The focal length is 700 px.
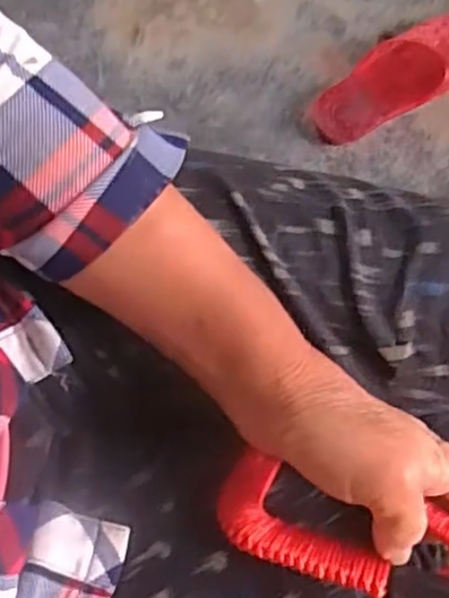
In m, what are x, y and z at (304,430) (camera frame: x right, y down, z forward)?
(0.035, 0.053, 0.302)

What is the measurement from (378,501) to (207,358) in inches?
3.66

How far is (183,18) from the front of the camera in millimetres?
811

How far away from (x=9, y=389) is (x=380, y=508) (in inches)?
6.58

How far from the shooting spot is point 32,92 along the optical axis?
284 mm

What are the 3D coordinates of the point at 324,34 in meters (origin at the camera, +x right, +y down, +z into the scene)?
(0.118, -0.313, 0.792)

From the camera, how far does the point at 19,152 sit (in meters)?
0.28

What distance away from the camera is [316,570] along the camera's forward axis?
33.0 centimetres

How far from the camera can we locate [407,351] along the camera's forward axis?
0.38 meters

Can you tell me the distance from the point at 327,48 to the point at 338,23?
0.04m

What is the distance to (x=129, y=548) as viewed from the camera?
13.57 inches

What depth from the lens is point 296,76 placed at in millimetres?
778

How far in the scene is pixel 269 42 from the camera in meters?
0.79

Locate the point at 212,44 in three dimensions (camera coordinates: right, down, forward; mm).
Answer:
(-14, -303, 806)

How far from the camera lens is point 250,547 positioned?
340 mm
